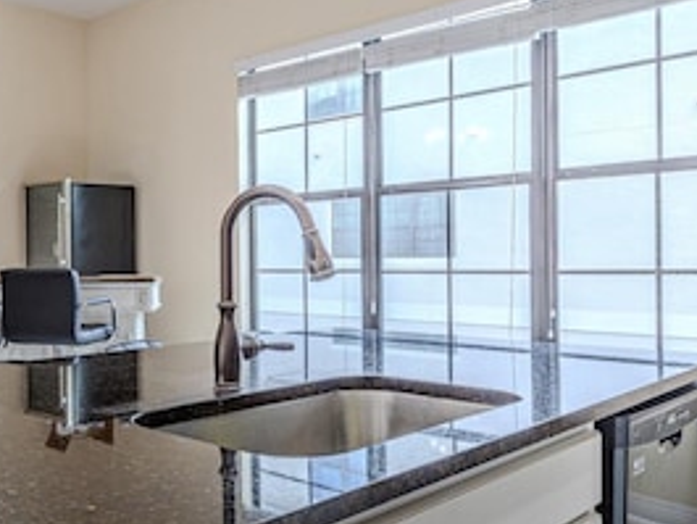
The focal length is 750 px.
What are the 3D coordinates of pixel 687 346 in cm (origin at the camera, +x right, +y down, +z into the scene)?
(125, 32, 332)

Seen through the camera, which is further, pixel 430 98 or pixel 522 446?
pixel 430 98

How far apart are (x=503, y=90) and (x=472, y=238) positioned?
0.69 meters

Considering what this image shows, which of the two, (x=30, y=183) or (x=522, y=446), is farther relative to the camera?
(x=30, y=183)

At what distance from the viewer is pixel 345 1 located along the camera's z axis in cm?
409

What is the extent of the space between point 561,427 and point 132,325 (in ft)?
11.9

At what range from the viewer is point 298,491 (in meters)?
0.83

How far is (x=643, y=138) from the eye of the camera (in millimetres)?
3394

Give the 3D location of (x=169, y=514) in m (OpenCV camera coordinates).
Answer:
(-0.18, 0.25, 0.73)

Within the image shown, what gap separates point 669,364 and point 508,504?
85cm

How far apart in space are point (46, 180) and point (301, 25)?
7.30 ft

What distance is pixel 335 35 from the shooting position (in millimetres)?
4102

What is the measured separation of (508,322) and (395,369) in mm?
2044

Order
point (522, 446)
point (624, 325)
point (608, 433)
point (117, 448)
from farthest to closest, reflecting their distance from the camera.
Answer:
1. point (624, 325)
2. point (608, 433)
3. point (522, 446)
4. point (117, 448)

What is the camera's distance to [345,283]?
168 inches

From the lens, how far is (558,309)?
3592 millimetres

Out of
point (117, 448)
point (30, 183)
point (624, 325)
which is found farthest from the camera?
point (30, 183)

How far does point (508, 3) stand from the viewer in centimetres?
361

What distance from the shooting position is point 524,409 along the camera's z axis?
1.32 metres

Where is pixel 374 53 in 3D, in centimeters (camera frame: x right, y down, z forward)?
(10, -107, 401)

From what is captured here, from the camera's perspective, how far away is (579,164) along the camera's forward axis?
354 cm

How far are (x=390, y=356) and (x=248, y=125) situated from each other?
293cm
